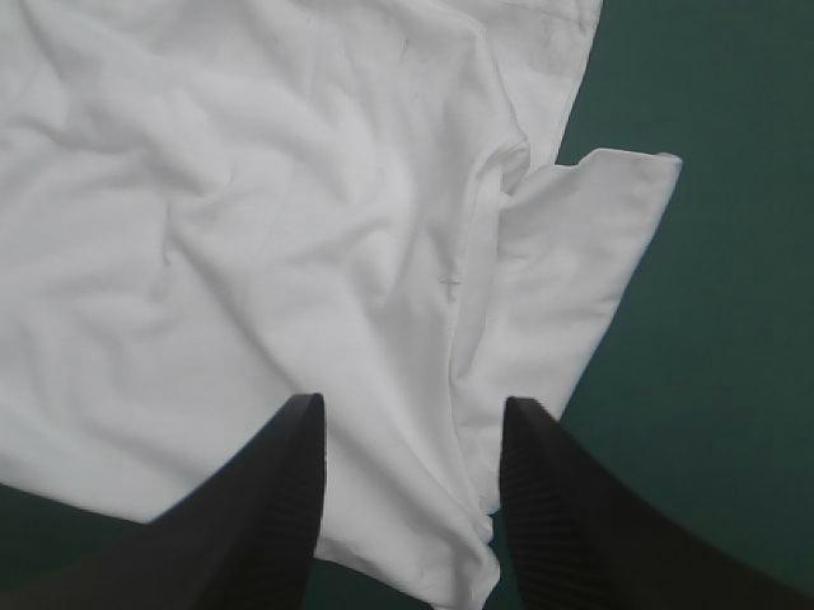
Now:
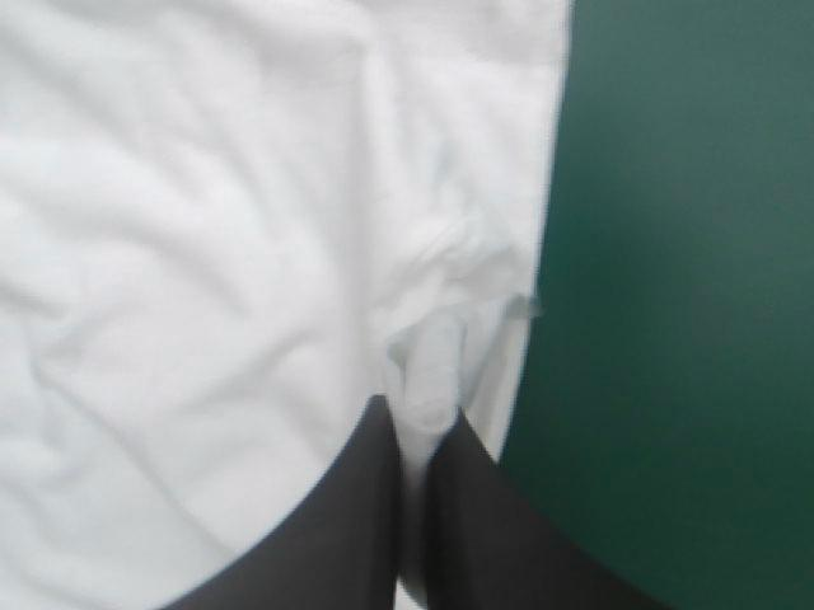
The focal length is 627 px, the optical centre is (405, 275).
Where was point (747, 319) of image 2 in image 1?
[673, 246]
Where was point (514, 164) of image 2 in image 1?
[543, 132]
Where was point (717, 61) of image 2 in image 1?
[668, 91]
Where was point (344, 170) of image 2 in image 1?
[435, 120]
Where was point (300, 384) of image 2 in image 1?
[372, 258]
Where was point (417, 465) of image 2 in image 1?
moved
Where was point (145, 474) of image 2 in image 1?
[233, 317]
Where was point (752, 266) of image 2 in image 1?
[678, 212]
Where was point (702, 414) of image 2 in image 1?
[640, 309]
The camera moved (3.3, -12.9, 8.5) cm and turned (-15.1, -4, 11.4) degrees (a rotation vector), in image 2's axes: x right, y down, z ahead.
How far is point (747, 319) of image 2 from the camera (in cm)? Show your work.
Match in image 1: (673, 246)
Lens distortion: small
Corrected for the turn = (673, 246) rotated by (15.1, 4, -11.4) degrees = (715, 7)
Disparity in y = 7 - 319 = -312 px
Pixels from centre = 7 - 275 = -268 px
Depth = (focal length * move down - pixels from centre * move ahead) / disparity = (627 * (-12.9) - (-268) * 8.5) / (-312) = (-8088.3 - (-2278)) / (-312) = -5810.3 / (-312) = 18.6 cm
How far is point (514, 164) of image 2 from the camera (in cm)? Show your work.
Match in image 1: (543, 132)
Lens distortion: small
Corrected for the turn = (543, 132) rotated by (15.1, 4, -11.4) degrees = (555, -95)
Disparity in y = -95 - 164 = -259 px
Pixels from centre = -95 - 275 = -370 px
Depth = (focal length * move down - pixels from centre * move ahead) / disparity = (627 * (-12.9) - (-370) * 8.5) / (-259) = (-8088.3 - (-3145)) / (-259) = -4943.3 / (-259) = 19.1 cm
